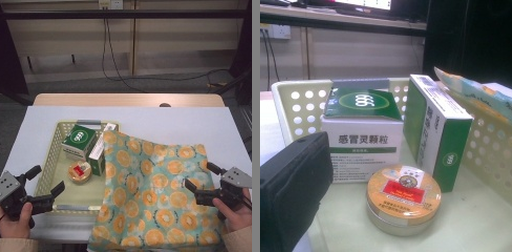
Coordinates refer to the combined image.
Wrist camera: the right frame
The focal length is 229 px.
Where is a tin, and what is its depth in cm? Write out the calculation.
Position in the image: (403, 206)
Edge pixels: (367, 200), (441, 200)
Apparent size = 441 − 367 = 74 px
Physical size ≈ 6.6 cm
Distance from the camera = focal length × physical size ÷ apparent size = 229 × 6.6 ÷ 74 = 20.4 cm
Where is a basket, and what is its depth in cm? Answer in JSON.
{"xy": [298, 110], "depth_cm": 26.9}
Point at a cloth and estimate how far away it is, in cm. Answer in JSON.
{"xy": [506, 107], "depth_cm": 21.5}
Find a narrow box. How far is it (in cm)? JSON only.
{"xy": [438, 130], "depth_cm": 22.3}
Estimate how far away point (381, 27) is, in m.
1.204
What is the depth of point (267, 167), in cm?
6.6
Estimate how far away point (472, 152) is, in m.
0.287
